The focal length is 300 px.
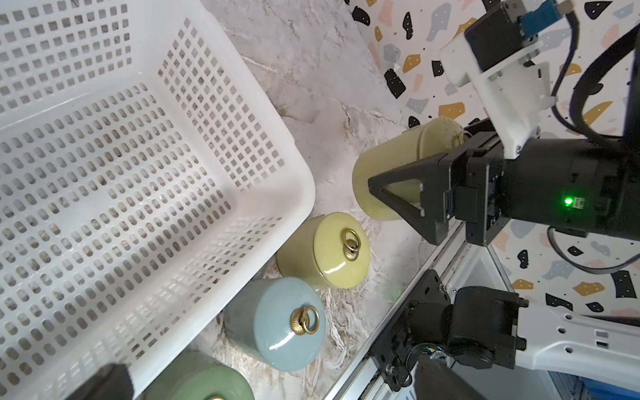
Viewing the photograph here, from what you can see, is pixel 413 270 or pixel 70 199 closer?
pixel 70 199

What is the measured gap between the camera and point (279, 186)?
0.299m

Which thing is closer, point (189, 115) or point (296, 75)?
point (189, 115)

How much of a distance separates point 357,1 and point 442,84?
236 mm

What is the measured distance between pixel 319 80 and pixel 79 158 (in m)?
0.363

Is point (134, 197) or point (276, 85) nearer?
point (134, 197)

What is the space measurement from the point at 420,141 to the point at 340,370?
0.293m

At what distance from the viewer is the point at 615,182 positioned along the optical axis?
202 millimetres

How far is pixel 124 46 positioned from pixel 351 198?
0.348m

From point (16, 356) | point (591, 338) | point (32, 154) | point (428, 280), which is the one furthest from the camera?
point (428, 280)

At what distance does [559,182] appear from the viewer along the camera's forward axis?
21.6 centimetres

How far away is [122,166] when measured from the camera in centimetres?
28.0

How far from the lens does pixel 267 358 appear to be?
253 mm

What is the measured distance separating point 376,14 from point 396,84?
0.135 meters

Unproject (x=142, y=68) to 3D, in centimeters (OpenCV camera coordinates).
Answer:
(-19.9, -13.8, 30.7)

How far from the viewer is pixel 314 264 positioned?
0.312 metres

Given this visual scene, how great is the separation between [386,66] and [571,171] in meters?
0.517

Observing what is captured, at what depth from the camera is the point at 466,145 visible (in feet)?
0.809

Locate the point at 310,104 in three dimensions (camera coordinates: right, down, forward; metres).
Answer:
(-0.019, -0.139, 0.471)

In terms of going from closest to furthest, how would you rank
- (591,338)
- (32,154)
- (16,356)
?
(16,356) → (32,154) → (591,338)

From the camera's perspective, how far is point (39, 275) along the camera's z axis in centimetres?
22.1

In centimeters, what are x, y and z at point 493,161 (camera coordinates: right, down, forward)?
(11.6, -2.5, 22.5)

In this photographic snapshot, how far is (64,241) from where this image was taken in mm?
238
